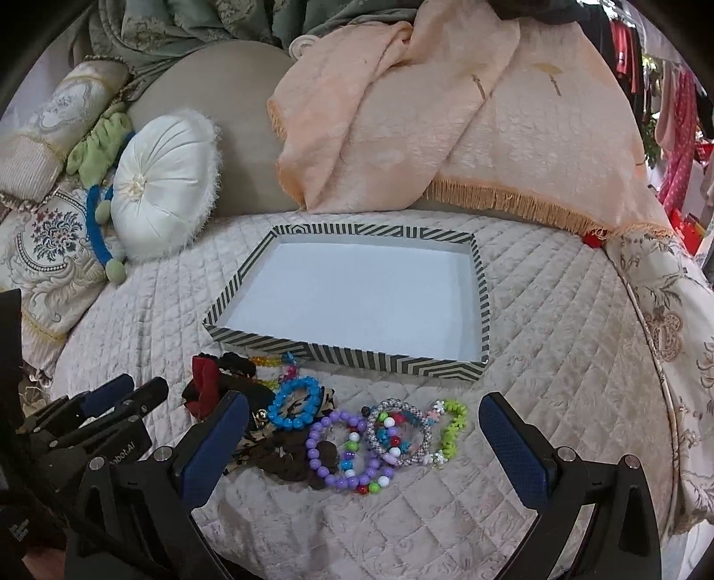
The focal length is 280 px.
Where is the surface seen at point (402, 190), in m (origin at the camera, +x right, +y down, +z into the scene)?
(0.079, -0.233, 0.464)

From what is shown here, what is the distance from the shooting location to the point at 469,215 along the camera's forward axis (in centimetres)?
47.9

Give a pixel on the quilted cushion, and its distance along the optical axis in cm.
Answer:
(558,321), 29.3 cm

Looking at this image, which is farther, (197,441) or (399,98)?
(399,98)

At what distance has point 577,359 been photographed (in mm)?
252

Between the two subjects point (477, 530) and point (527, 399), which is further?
point (527, 399)

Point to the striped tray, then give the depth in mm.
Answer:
[249,271], 389 mm

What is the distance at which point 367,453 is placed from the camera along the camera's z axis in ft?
0.725

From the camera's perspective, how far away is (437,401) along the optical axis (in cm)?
24.5

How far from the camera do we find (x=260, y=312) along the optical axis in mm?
356

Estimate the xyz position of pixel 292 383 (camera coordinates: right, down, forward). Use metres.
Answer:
(-0.068, 0.067, 0.272)

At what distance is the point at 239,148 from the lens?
0.510 metres

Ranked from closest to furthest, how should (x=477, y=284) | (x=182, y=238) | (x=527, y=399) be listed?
1. (x=527, y=399)
2. (x=477, y=284)
3. (x=182, y=238)

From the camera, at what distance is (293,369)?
0.275 m

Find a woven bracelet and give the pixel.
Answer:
(396, 429)

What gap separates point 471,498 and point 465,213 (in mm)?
478

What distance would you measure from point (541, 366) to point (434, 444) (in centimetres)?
15.3

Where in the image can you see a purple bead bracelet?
(332,450)

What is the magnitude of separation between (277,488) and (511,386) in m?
0.249

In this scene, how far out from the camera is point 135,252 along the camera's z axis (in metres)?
0.505

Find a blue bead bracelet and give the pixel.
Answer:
[295, 404]

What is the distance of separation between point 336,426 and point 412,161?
0.429m
